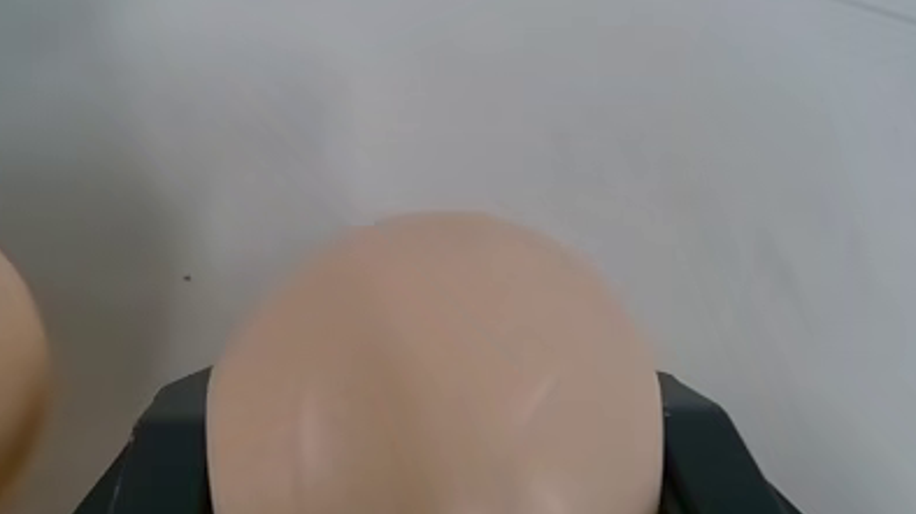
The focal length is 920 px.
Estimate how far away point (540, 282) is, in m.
0.07
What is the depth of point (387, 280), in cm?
7.1
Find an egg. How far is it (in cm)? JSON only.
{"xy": [433, 424], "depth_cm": 6.3}
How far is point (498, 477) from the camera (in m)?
0.06
